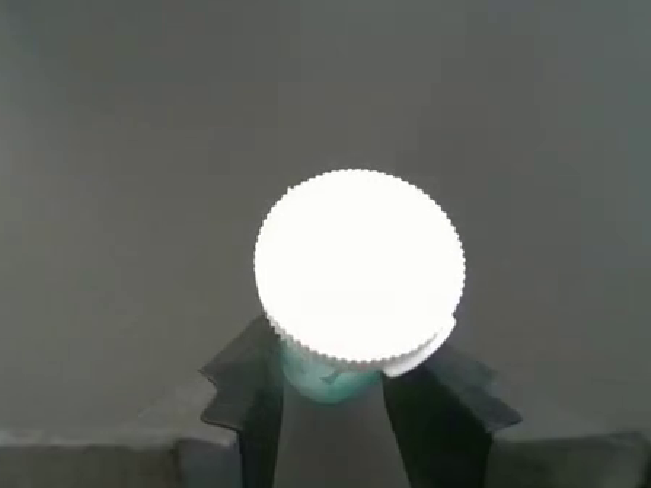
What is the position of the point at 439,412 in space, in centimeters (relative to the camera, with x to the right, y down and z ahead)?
(1.7, 2.6, 7.3)

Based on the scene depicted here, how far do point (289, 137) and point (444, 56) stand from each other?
0.08m

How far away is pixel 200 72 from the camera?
193 millimetres

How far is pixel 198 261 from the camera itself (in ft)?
0.53

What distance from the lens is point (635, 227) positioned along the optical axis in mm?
187

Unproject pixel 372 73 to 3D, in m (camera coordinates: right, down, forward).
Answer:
(0.019, -0.072, 0.202)

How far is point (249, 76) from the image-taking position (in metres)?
0.20

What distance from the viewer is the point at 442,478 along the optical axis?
73 mm

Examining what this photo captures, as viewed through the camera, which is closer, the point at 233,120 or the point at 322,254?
the point at 322,254

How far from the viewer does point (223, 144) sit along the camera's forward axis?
0.591ft

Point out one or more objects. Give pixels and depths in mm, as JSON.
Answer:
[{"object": "blue-green bottle", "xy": [358, 273], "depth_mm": 64}]

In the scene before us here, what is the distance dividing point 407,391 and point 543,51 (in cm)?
19.1

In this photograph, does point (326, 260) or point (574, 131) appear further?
point (574, 131)

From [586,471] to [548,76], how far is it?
0.20 meters

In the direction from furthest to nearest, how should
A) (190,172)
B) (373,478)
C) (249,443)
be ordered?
1. (190,172)
2. (373,478)
3. (249,443)

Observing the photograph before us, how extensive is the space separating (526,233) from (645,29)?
12.9 centimetres

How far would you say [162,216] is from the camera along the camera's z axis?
0.17 meters

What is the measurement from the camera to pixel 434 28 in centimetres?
21.7
